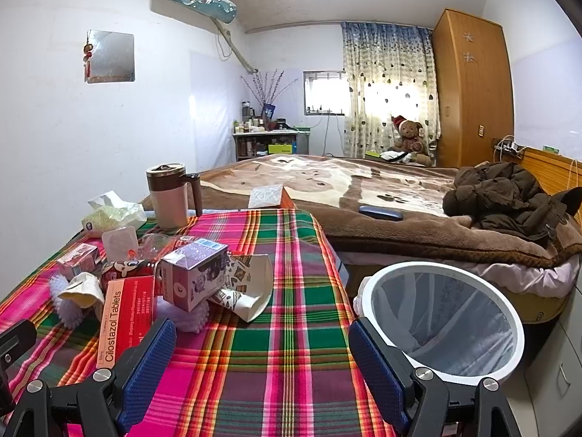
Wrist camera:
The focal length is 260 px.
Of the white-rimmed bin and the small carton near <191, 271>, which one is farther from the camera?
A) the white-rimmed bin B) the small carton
A
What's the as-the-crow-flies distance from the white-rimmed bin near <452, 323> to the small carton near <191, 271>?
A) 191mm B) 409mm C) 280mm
B
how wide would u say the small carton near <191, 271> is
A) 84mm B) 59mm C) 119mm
A
